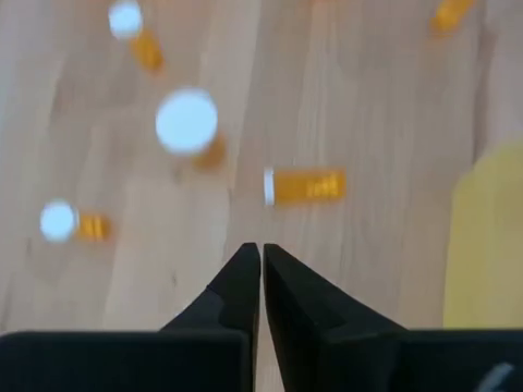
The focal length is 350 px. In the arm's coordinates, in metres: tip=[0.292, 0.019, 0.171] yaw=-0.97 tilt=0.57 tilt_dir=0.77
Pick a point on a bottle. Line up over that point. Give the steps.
Bottle: pixel (293, 185)
Spot straight below the gripper: (268, 270)
Gap right in the picture ≈ 0.023 m
Gap up in the picture ≈ 0.067 m
Picture right, in the arm's axes = (cos(yaw), sin(yaw)) = (cos(-0.97), sin(-0.97)) = (0.565, -0.825)
Picture up, in the arm's axes = (-sin(yaw), cos(yaw)) = (0.825, 0.565)
Move = gap right × picture right + gap up × picture up = 0.023 × (0.565, -0.825) + 0.067 × (0.825, 0.565) = (0.068, 0.019) m
Target = tip + move = (0.292, 0.019) + (0.068, 0.019) = (0.360, 0.038) m
Distance to move = √(0.068² + 0.019²) = 0.071 m
Lined up before moving (within 0.02 m)? 0.071 ≥ 0.02, so no
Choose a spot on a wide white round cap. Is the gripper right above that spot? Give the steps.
Wide white round cap: pixel (123, 17)
Spot straight below the gripper: (268, 270)
Gap right in the picture ≈ -0.105 m
Gap up in the picture ≈ 0.191 m
Picture right, in the arm's axes = (cos(yaw), sin(yaw)) = (cos(-0.97), sin(-0.97)) = (0.565, -0.825)
Picture up, in the arm's axes = (-sin(yaw), cos(yaw)) = (0.825, 0.565)
Move = gap right × picture right + gap up × picture up = -0.105 × (0.565, -0.825) + 0.191 × (0.825, 0.565) = (0.098, 0.195) m
Target = tip + move = (0.292, 0.019) + (0.098, 0.195) = (0.390, 0.214) m
Distance to move = √(0.098² + 0.195²) = 0.218 m
Lined up (within 0.02 m)? 0.218 ≥ 0.02, so no
